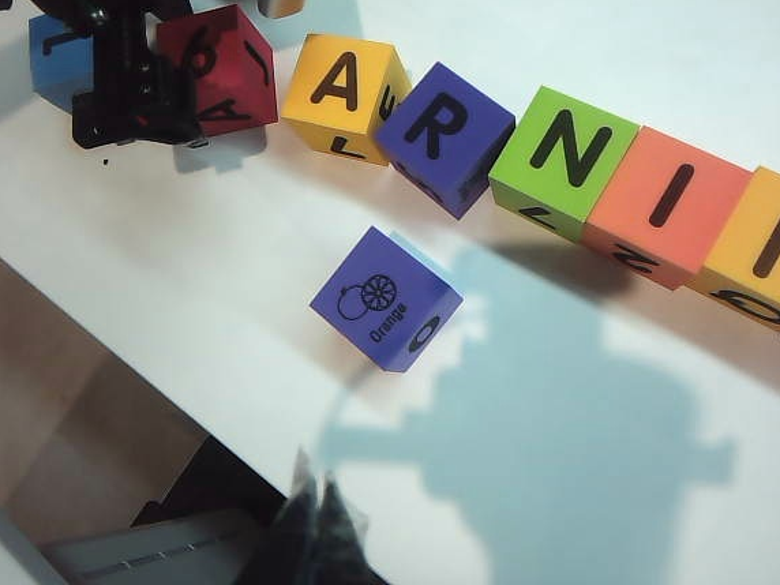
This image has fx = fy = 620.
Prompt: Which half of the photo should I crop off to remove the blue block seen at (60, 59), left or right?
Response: left

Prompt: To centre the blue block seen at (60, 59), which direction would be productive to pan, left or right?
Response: left

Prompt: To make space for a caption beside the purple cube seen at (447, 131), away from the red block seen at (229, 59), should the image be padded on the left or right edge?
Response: right

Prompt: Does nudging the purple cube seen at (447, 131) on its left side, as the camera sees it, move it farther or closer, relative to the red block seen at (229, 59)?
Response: farther

